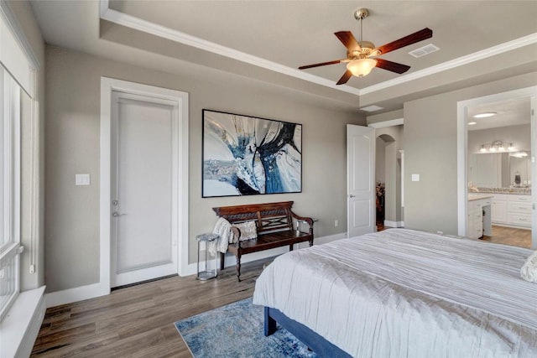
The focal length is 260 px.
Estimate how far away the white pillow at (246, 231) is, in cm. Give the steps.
Edge pixels: (234, 226), (255, 222)
Physical size ≈ 28.9 cm
Size in pixels = √((255 - 234)² + (226 - 222)²) = 21 px
Depth = focal length · physical size / size in pixels = 260 · 28.9 / 21 = 357.8 cm
